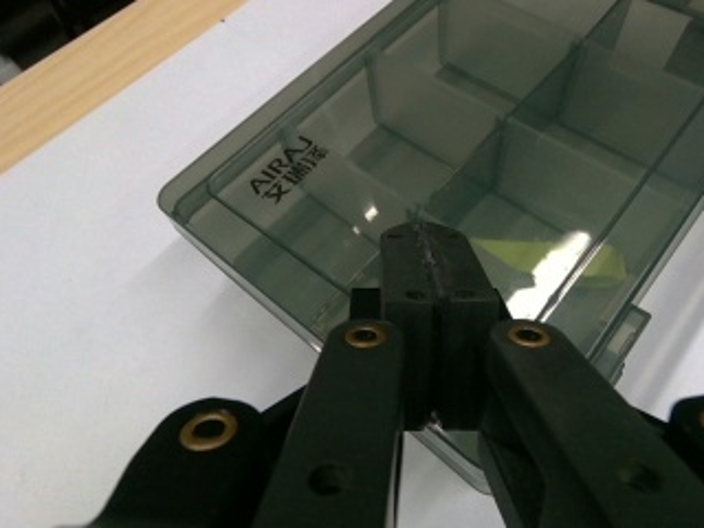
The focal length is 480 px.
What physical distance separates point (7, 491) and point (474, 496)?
0.155 metres

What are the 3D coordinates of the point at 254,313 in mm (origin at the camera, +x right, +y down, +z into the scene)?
(-37, 19, 187)

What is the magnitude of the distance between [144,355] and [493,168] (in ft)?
0.491

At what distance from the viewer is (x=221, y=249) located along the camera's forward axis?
157mm

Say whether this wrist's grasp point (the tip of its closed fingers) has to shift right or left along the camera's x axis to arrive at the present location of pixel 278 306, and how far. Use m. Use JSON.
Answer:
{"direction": "left", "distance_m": 0.039}

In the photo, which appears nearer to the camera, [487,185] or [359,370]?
[359,370]

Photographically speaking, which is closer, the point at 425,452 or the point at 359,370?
the point at 359,370

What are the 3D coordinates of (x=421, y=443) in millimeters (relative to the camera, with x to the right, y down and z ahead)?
(23, 58, 153)

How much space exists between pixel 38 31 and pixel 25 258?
5.257 ft

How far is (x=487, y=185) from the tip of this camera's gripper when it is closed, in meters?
0.090

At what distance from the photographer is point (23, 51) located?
141.4cm

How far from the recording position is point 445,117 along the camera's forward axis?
0.601ft

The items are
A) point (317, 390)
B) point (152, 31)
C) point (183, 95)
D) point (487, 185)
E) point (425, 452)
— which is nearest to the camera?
point (317, 390)

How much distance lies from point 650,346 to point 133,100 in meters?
0.264

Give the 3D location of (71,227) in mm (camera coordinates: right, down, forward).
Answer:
(-124, -16, 221)

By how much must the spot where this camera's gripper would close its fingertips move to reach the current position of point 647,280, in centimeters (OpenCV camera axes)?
(6.4, -0.3, 1.3)

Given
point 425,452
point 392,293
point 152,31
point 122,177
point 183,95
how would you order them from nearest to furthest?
point 392,293
point 425,452
point 122,177
point 183,95
point 152,31

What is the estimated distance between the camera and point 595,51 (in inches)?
6.70

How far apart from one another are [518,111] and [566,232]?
0.164ft

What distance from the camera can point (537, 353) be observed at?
6.9cm

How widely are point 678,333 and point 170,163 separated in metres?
0.223

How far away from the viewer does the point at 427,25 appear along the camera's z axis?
0.682 ft

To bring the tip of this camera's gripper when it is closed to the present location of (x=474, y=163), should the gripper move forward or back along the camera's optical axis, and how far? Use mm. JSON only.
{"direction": "forward", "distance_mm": 47}

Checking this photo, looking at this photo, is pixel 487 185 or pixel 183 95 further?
pixel 183 95

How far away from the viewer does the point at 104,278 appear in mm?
205

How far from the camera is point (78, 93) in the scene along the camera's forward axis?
300 millimetres

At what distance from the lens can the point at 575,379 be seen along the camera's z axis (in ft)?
0.209
